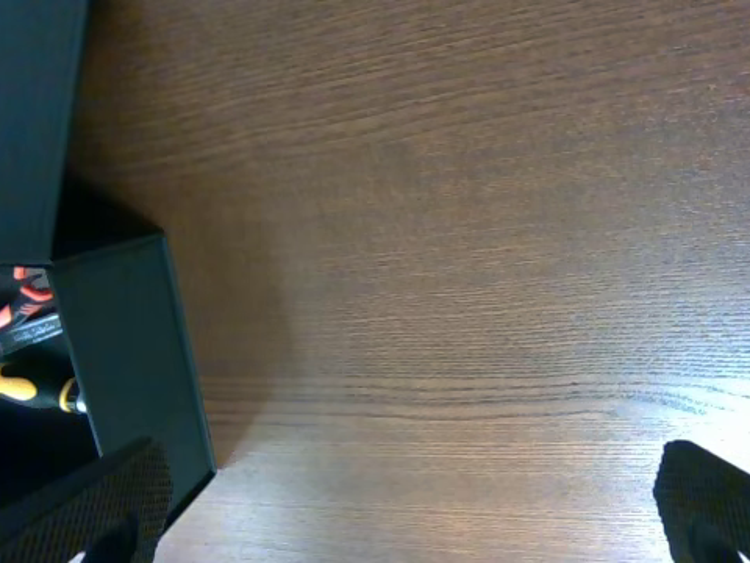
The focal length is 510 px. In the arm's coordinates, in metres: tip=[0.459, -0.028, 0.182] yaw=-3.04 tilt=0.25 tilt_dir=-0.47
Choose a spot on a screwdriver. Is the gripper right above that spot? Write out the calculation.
Screwdriver: pixel (30, 385)
Where the gripper would land: (489, 245)
Error right in the picture ≈ -0.307 m
Error up in the picture ≈ -0.110 m
Picture right, in the arm's axes = (cos(yaw), sin(yaw)) = (cos(-3.04), sin(-3.04)) = (-0.995, -0.101)
Picture up, in the arm's axes = (-sin(yaw), cos(yaw)) = (0.101, -0.995)
Move = error right × picture right + error up × picture up = -0.307 × (-0.995, -0.101) + (-0.110) × (0.101, -0.995) = (0.294, 0.140) m
Goal = tip + move = (0.459, -0.028) + (0.294, 0.140) = (0.753, 0.112) m
Distance to move = √(0.294² + 0.140²) = 0.326 m
Lined up (within 0.02 m)? 0.326 ≥ 0.02, so no
